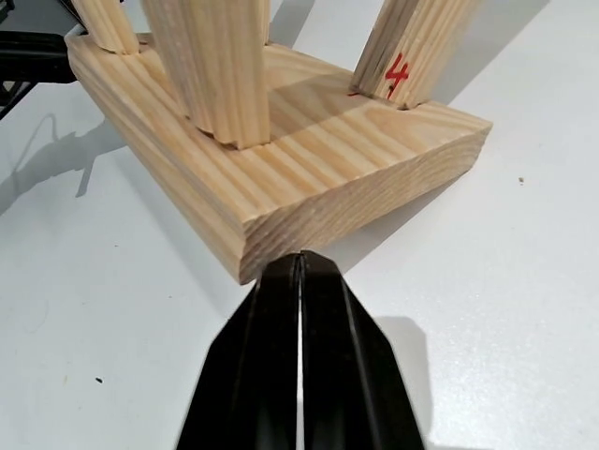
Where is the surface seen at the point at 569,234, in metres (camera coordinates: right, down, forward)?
(0.119, -0.003, 0.125)

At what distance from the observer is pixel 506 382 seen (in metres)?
0.112

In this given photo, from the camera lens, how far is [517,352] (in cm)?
11.5

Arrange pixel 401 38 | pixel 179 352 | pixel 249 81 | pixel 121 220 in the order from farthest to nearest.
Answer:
pixel 121 220
pixel 179 352
pixel 401 38
pixel 249 81

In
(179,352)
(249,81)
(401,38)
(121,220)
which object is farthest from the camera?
(121,220)

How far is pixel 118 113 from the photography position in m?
0.147

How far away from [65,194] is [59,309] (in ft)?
0.451

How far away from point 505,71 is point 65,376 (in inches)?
13.65

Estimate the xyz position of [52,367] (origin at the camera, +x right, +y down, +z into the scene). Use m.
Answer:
(-0.177, 0.090, 0.203)

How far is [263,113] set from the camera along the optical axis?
0.337ft

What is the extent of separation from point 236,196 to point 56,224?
0.291 m

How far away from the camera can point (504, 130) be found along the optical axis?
0.156m

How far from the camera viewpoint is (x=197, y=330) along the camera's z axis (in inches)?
6.78

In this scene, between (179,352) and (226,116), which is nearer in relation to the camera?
(226,116)

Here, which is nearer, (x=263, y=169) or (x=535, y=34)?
(x=263, y=169)

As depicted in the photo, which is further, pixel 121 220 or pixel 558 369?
pixel 121 220

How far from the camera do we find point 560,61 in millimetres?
161

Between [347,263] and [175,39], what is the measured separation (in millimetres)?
121

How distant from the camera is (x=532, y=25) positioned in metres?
0.178

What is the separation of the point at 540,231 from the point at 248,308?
0.452ft

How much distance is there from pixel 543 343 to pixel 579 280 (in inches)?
1.23

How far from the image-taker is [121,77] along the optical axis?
152 millimetres

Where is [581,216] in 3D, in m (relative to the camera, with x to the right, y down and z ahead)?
(0.126, -0.012, 0.126)
